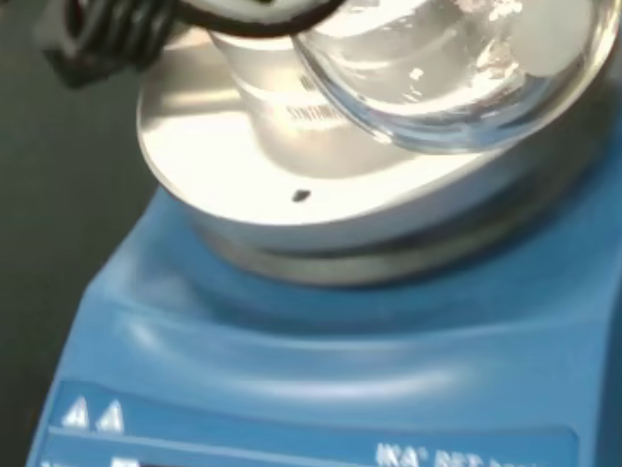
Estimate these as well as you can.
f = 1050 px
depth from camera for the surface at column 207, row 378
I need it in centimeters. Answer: 28.1 centimeters
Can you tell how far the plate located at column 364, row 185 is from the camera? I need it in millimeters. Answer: 261 millimeters
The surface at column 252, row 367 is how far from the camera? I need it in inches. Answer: 10.9 inches
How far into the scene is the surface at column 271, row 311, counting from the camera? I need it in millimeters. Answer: 288 millimeters
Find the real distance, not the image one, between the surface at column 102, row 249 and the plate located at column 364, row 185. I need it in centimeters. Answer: 19.5 centimeters
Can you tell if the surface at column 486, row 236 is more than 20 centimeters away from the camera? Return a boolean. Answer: True
